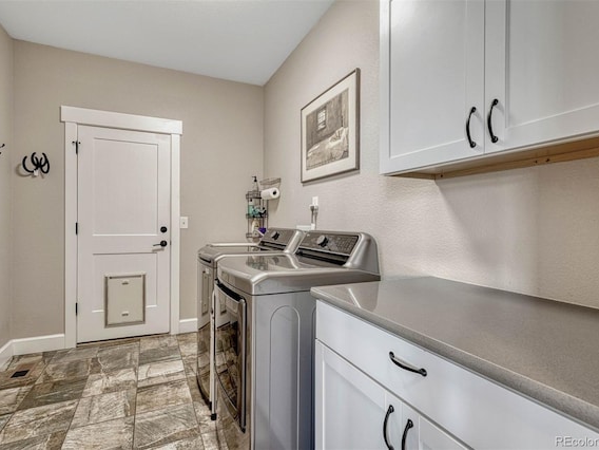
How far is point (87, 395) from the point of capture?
1.97 metres

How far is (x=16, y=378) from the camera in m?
2.15

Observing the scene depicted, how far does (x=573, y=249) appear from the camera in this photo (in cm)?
97

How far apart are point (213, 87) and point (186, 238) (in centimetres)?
159

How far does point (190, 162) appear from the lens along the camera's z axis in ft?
10.3

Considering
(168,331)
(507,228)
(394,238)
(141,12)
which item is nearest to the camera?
(507,228)

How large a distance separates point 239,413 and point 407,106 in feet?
4.68

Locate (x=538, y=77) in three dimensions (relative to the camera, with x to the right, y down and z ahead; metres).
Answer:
(0.58, -0.36, 0.80)

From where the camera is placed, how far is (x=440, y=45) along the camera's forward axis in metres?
1.06

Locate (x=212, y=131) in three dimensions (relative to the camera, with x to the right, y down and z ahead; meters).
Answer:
(-0.91, -0.97, 3.24)

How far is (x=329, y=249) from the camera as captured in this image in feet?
6.06

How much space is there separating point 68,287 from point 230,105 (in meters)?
2.33

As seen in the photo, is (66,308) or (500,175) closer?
(500,175)

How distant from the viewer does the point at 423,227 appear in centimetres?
146

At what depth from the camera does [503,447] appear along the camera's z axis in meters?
0.58

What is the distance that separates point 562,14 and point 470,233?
728 mm

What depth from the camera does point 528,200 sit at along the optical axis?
1.08m

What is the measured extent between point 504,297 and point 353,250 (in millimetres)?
726

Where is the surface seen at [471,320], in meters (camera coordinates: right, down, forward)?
(0.45, 0.25, 0.84)

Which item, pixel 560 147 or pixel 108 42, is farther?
pixel 108 42

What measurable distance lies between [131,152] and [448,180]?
274cm

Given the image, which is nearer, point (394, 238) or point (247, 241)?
point (394, 238)

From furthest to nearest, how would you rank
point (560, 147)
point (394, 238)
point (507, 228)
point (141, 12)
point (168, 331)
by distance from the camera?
point (168, 331) > point (141, 12) > point (394, 238) > point (507, 228) > point (560, 147)
